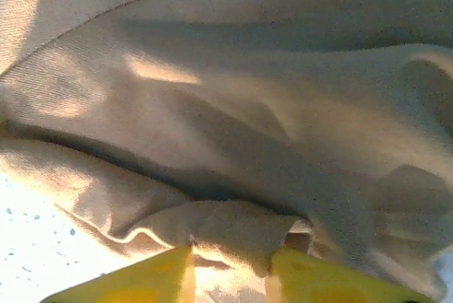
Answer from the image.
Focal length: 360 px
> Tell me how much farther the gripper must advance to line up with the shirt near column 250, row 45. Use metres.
0.015m
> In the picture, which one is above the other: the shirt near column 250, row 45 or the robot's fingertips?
the shirt near column 250, row 45
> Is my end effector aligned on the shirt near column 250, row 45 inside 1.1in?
no
